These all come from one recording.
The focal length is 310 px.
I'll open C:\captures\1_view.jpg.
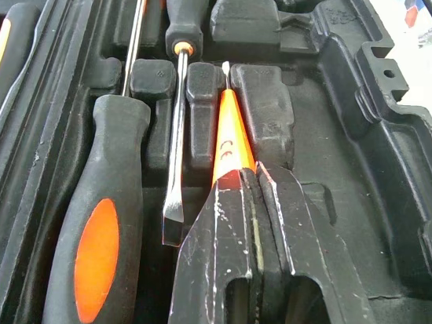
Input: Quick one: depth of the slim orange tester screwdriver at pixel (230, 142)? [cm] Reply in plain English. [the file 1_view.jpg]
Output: Roughly 11.0 cm from the viewpoint.
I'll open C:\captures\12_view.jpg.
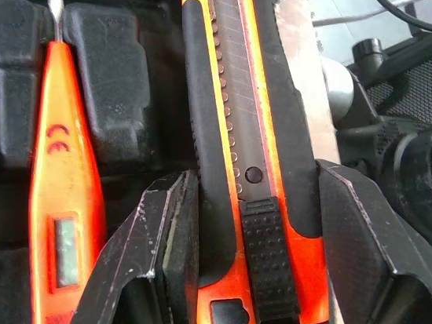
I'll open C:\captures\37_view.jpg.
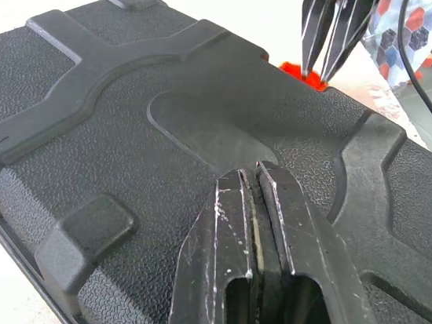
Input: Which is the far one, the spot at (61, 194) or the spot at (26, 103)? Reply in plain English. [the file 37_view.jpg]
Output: The spot at (26, 103), I'd say.
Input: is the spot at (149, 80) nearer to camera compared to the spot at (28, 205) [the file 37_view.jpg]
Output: No.
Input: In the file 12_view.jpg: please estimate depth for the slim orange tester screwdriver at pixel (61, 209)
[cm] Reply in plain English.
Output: It's 7.6 cm away.
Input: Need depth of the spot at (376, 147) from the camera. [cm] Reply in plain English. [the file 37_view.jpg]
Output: I'd estimate 13.0 cm.
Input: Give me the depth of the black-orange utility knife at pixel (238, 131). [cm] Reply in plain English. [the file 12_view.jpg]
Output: I'd estimate 10.4 cm.
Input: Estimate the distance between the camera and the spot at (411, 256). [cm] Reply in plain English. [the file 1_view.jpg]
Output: 10.2 cm from the camera.
